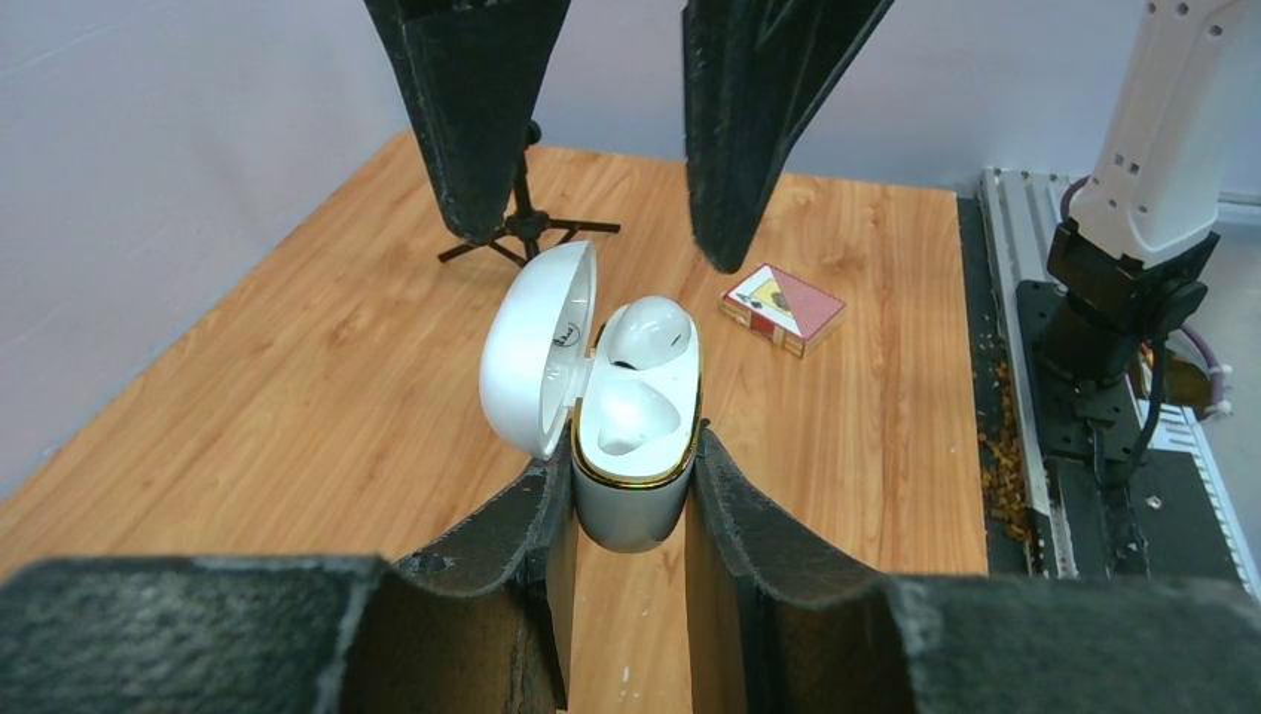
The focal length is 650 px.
Between the white charging case and the earbud, the nearer to the camera turns out to be the white charging case.
A grasp on the earbud requires a jaw opening of about 0.016 m.
From the viewpoint of this photo, the case lid is 0.108 m away.
The earbud at 650,335 lies at a distance from the white charging case at 544,378 of about 0.030 m.
